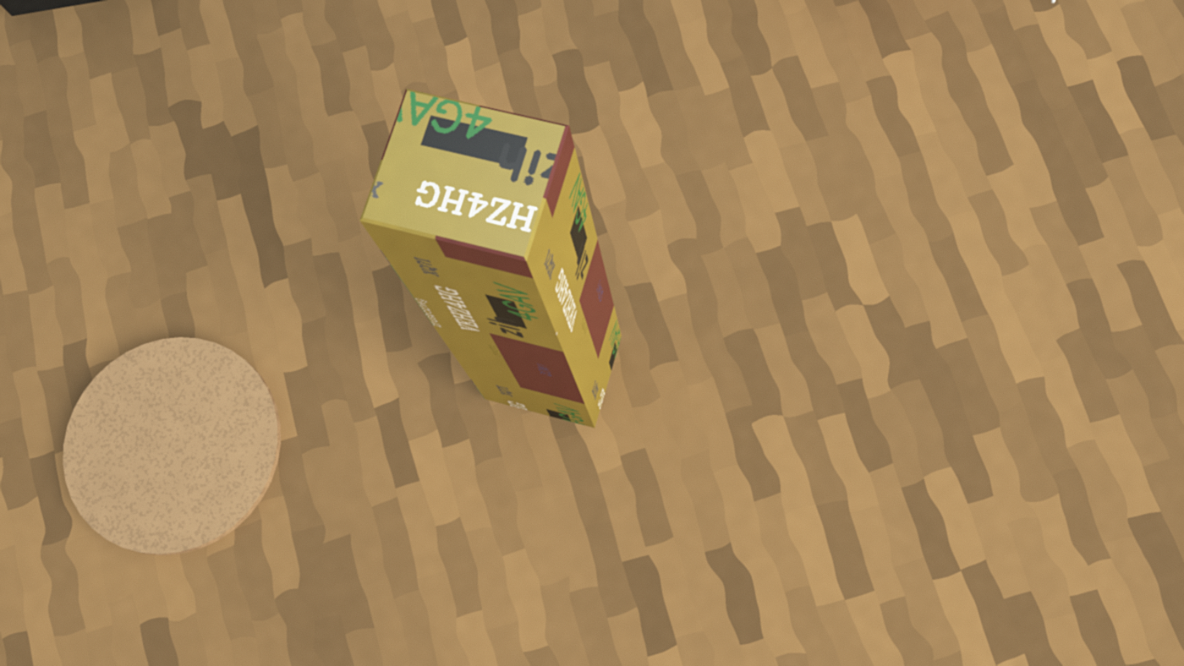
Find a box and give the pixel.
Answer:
(499, 251)

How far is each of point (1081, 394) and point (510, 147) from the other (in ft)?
0.892

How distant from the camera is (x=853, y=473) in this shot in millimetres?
511

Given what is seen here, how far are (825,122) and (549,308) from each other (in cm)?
21.6

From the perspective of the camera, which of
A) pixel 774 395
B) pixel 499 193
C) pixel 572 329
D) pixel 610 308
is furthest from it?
pixel 774 395

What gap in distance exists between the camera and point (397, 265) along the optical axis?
380 millimetres

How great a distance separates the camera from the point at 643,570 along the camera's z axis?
0.508 metres

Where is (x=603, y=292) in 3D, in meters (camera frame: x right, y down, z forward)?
(0.004, -0.014, 0.466)

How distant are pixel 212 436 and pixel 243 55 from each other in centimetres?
16.9

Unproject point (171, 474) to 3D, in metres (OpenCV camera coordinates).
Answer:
(-0.165, 0.056, 0.532)

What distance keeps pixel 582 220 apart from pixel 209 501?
21.8 centimetres

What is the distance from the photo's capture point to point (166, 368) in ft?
1.786

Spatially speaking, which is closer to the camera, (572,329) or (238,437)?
(572,329)

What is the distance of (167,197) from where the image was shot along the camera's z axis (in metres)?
0.571

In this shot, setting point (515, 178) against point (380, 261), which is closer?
point (515, 178)

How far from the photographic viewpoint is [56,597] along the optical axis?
526 mm

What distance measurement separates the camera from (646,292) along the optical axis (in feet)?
1.769

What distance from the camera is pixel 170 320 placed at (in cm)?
55.5
